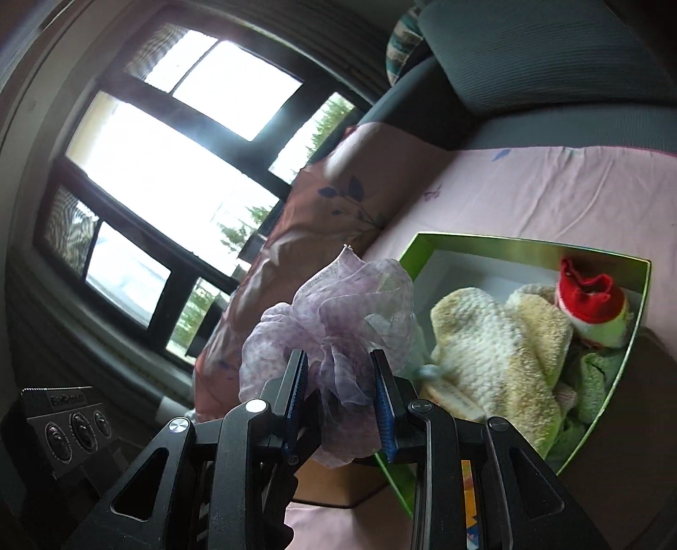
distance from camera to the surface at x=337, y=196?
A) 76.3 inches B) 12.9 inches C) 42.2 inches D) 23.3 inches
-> D
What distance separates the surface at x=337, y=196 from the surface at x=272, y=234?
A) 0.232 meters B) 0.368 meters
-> A
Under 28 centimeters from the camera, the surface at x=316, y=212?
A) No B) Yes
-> A
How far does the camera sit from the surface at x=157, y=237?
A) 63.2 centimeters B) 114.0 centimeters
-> B
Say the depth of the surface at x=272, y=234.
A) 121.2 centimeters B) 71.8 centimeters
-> B
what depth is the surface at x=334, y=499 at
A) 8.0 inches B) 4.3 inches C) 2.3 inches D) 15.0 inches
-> A
